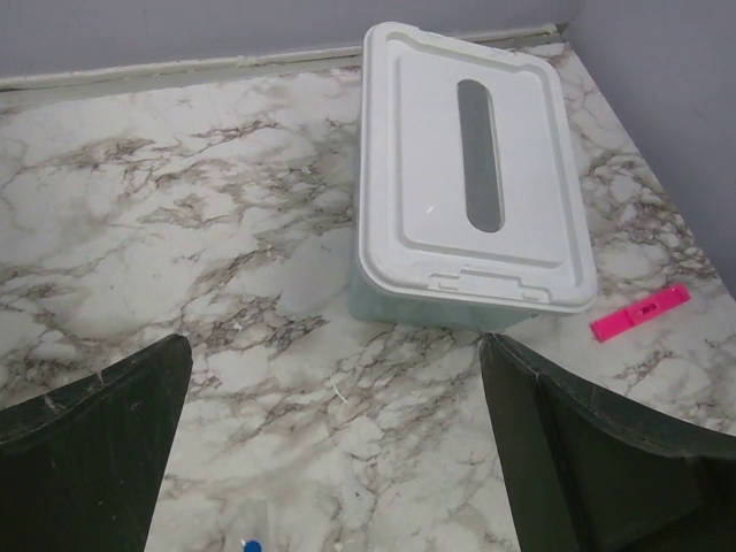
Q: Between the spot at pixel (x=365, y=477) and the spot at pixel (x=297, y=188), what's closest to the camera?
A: the spot at pixel (x=365, y=477)
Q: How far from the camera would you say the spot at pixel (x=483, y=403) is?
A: about 20.8 in
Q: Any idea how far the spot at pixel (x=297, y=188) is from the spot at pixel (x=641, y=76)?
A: about 22.5 in
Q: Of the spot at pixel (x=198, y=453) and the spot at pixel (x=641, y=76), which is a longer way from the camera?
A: the spot at pixel (x=641, y=76)
